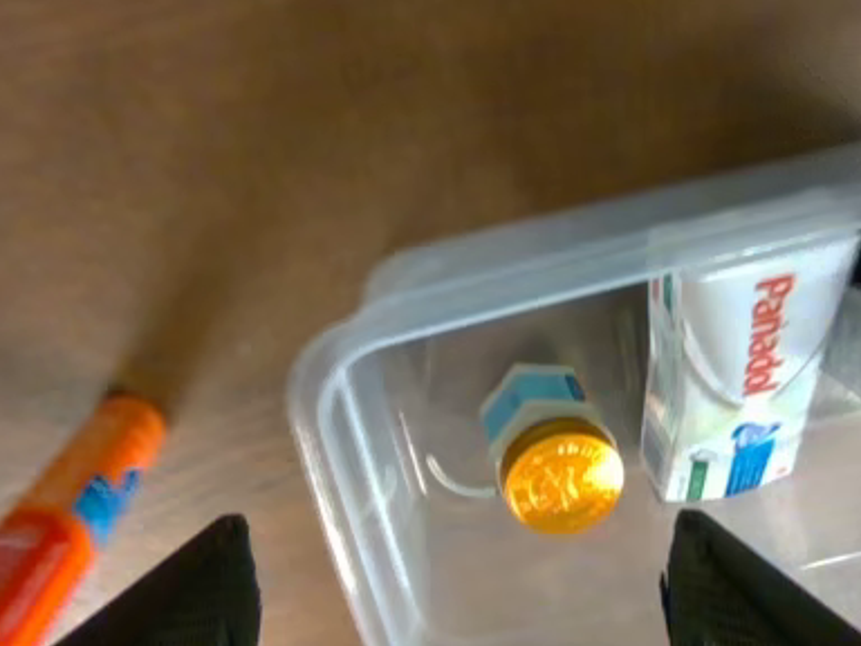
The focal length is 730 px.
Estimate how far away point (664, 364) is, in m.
0.232
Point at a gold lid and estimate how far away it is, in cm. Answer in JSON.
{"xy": [563, 472], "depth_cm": 23.1}
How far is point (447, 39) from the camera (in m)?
0.244
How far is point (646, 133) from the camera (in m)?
0.258
